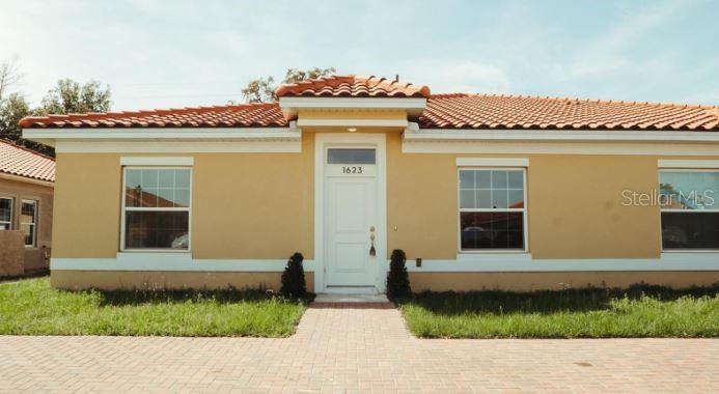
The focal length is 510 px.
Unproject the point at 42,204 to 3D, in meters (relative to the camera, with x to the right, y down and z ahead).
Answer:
(-10.11, 0.25, 16.33)

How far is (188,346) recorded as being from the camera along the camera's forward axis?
5945mm

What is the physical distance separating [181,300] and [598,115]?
9.49 m

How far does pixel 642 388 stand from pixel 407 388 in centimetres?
211

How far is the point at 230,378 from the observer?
15.8 feet

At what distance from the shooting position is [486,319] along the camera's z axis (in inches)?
276

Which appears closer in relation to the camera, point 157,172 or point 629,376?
point 629,376

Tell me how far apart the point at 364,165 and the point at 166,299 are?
4.28 metres

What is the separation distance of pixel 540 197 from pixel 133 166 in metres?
7.92

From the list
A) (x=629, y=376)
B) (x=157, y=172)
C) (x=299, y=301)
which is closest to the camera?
(x=629, y=376)

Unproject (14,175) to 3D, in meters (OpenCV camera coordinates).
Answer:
(-9.70, -0.60, 14.39)

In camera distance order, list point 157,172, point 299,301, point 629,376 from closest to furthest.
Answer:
1. point 629,376
2. point 299,301
3. point 157,172

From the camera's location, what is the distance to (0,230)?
13195mm

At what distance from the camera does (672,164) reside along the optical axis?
10.1m

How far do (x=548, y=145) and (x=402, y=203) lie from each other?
309 centimetres

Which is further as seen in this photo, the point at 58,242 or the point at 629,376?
the point at 58,242

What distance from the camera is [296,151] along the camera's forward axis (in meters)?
9.83

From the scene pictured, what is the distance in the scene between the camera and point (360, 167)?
9898 millimetres

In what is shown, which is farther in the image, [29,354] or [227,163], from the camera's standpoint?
[227,163]

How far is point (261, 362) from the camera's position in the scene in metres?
5.34

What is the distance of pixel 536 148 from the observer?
9992 mm

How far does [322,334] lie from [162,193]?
516 centimetres

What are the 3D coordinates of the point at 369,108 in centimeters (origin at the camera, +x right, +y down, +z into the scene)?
(19, -159, 916)
